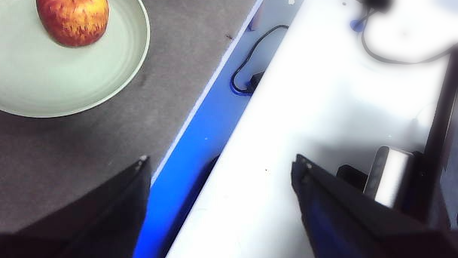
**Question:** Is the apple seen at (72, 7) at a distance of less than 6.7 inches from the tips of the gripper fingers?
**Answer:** no

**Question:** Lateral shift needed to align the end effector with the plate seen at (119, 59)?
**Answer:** I'd say 5 inches left.

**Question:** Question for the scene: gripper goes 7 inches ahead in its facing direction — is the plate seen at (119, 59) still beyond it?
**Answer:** yes

